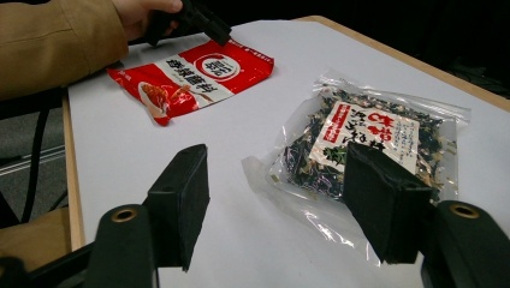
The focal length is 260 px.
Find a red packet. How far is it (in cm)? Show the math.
Location: (184, 82)
Endpoints: (136, 97), (272, 59)
Size in pixels = √((272 - 136)² + (97 - 59)²) = 141 px
Physical size ≈ 21.5 cm
Depth = focal length × physical size / size in pixels = 260 × 21.5 / 141 = 39.6 cm
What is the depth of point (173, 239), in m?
0.07
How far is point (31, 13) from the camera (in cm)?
34.0
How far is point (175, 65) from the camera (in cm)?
41.5
